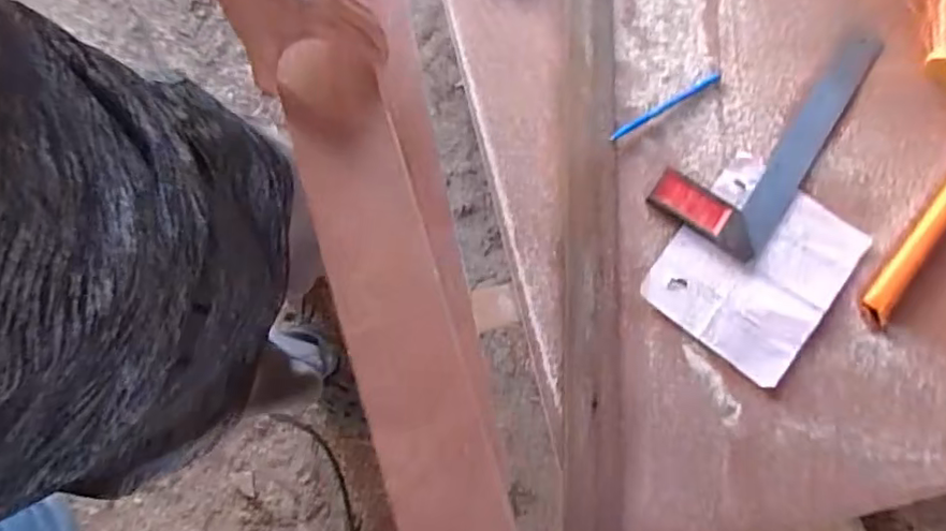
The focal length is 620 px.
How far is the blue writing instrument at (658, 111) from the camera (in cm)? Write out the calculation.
Edges: (610, 138), (720, 75)
True size ≈ 13.5 cm
Size in the image = √((720 - 610)² + (138 - 75)²) = 127 px
Distance from the camera = focal length · true size / size in the image = 620 · 13.5 / 127 = 65.9 cm
